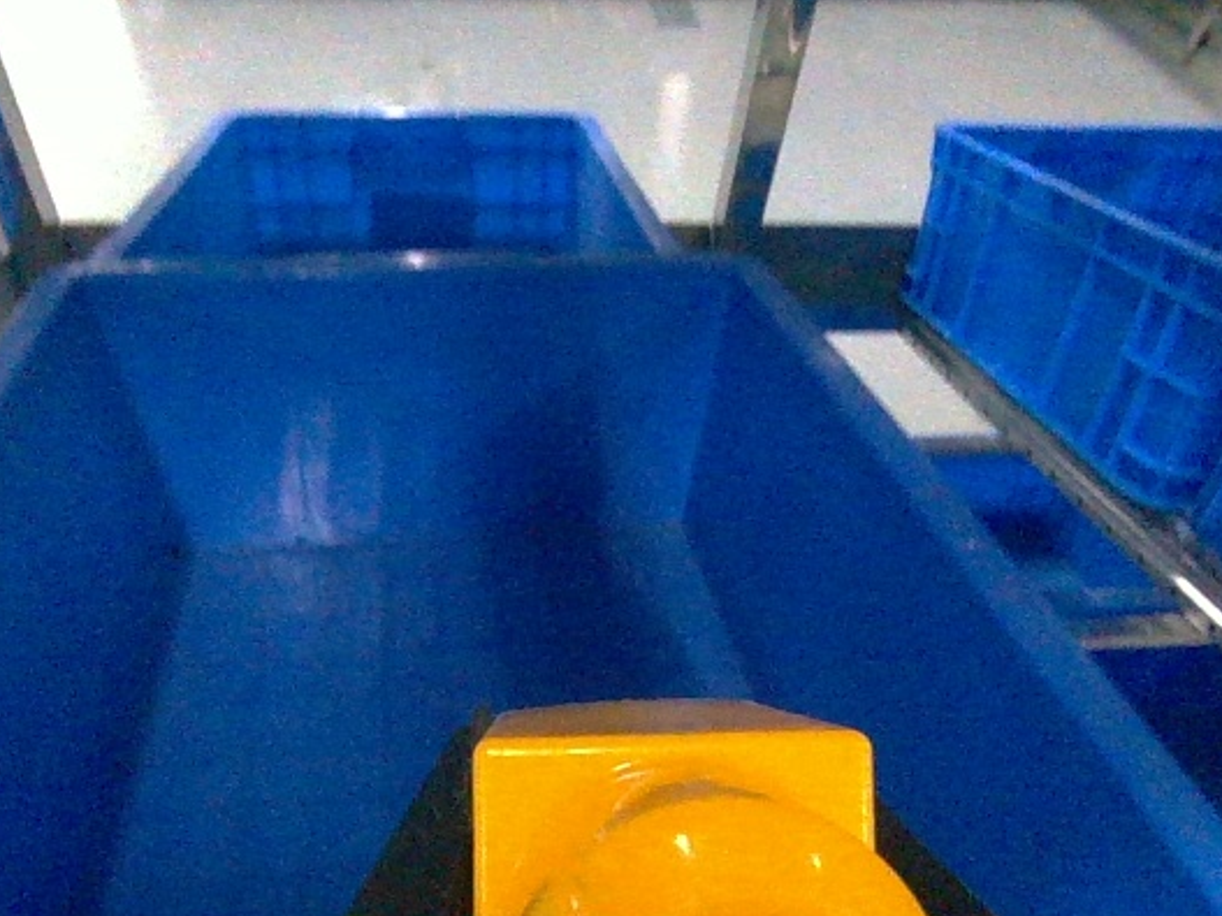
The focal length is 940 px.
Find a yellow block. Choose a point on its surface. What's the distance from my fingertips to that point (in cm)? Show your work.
Where the fingertips would meet: at (620, 765), depth: about 10.0 cm
Yellow block: at (675, 870), depth: about 6.3 cm
Ahead = object depth - fingertip depth = 6.3 - 10.0 = -3.7 cm
Right of the fingertips: about 0.0 cm
Down from the fingertips: about -0.1 cm
Distance = sqrt(ahead^2 + right^2 + down^2) = sqrt((-3.7)^2 + 0.0^2 + (-0.1)^2) = 3.7 cm
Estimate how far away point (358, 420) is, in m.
0.519
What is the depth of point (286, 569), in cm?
54.4
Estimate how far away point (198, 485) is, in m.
0.531
